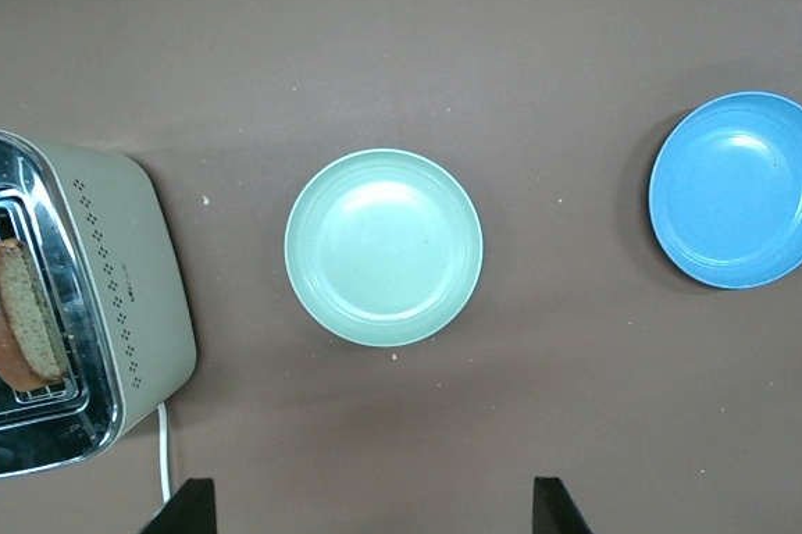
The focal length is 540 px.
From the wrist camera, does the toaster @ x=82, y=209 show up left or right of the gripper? Left
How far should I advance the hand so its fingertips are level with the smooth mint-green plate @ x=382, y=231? 16 in
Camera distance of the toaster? 16 in
